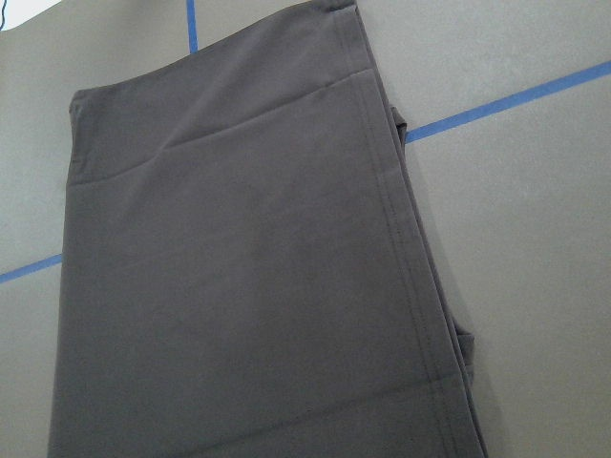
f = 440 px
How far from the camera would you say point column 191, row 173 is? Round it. It's roughly 0.42m from the lens.
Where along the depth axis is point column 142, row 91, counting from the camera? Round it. 0.49m.
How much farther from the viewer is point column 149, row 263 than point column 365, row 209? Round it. Around 0.06m, I think.
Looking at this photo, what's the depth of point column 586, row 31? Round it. I'd estimate 0.32m.
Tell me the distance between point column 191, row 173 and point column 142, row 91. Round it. Somewhere around 0.14m.
